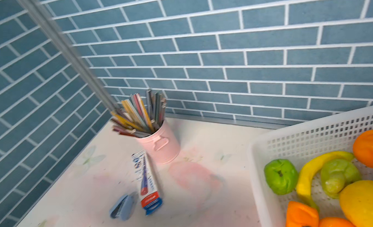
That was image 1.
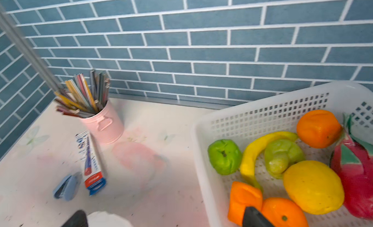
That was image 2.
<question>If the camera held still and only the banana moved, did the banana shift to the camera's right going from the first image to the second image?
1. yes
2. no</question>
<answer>2</answer>
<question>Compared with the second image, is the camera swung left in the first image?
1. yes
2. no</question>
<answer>1</answer>
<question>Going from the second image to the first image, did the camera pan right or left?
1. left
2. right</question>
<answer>1</answer>
